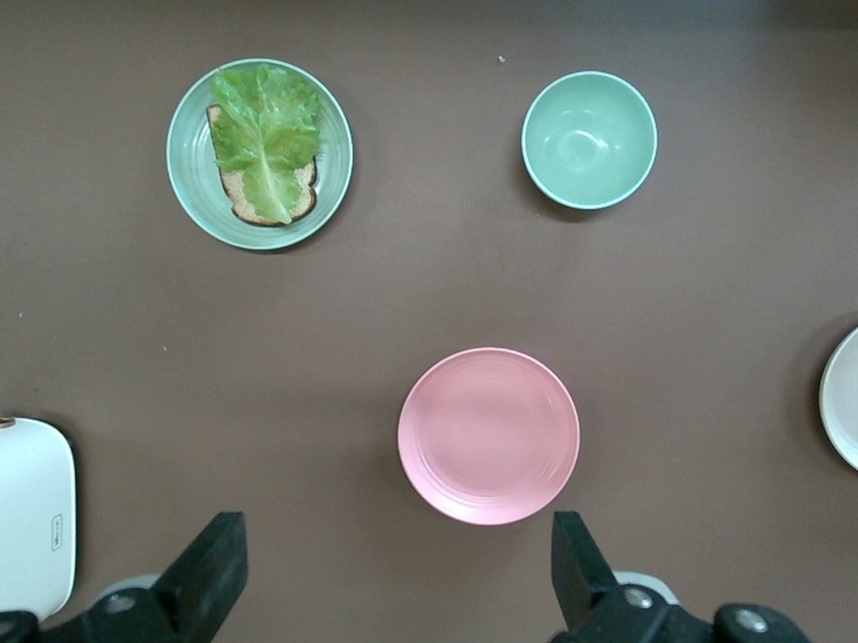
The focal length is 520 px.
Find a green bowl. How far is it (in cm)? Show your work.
Pixel: (587, 133)
Edge pixels: (589, 71), (589, 208)
Size in pixels = 208 - 71 = 137 px
Actual size ≈ 13.9 cm
Distance from the camera = focal length * actual size / size in pixels = 520 * 13.9 / 137 = 52.8 cm
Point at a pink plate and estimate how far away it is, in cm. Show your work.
Pixel: (489, 418)
Edge pixels: (398, 436), (578, 436)
Size in pixels = 578 - 398 = 180 px
Actual size ≈ 19.7 cm
Distance from the camera = focal length * actual size / size in pixels = 520 * 19.7 / 180 = 56.9 cm
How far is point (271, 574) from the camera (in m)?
0.61
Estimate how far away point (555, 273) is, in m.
0.58
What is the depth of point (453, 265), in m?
0.58
